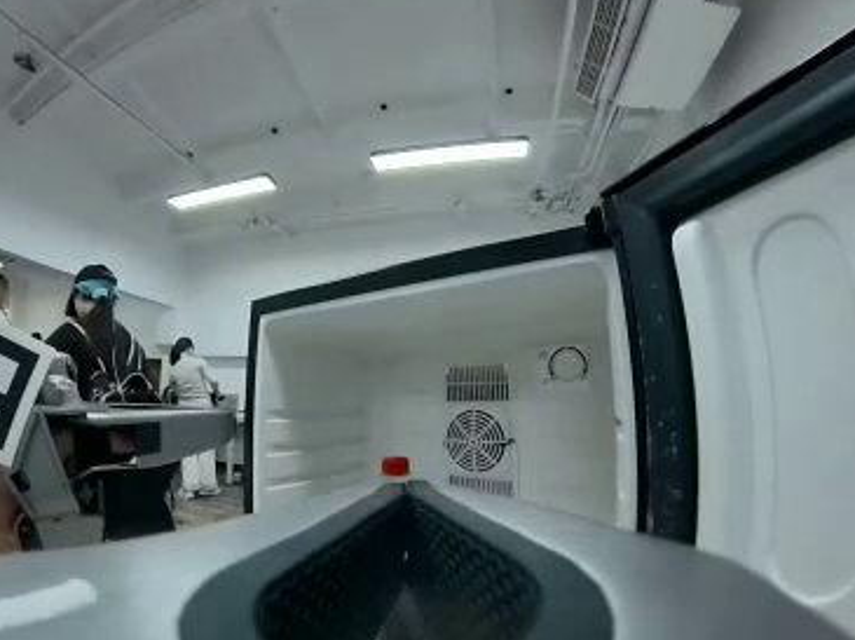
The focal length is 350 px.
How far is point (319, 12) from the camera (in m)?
1.99
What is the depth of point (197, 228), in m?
4.39
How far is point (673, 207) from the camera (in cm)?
13.7
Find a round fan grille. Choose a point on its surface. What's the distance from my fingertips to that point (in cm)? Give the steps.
Where the fingertips would meet: at (382, 471), depth ~ 10.7 cm
Round fan grille: at (476, 441), depth ~ 43.4 cm
Ahead = object depth - fingertip depth = 43.4 - 10.7 = 32.7 cm
Right of the fingertips ~ 9.9 cm
Down from the fingertips ~ 12.3 cm
Distance = sqrt(ahead**2 + right**2 + down**2) = sqrt(32.7**2 + 9.9**2 + 12.3**2) = 36.3 cm
